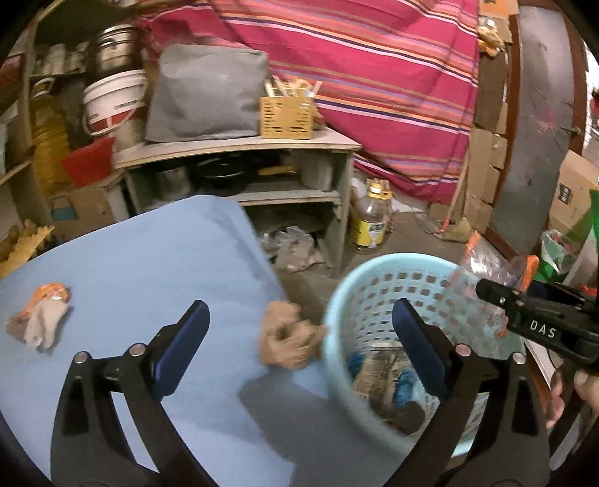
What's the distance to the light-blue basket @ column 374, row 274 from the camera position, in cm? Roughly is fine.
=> approx. 27 cm
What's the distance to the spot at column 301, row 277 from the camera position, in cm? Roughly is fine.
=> approx. 98 cm
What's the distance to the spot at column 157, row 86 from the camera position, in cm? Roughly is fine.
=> approx. 59 cm
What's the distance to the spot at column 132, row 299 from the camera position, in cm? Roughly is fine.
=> approx. 22 cm
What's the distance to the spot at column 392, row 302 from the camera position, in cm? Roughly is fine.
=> approx. 32 cm
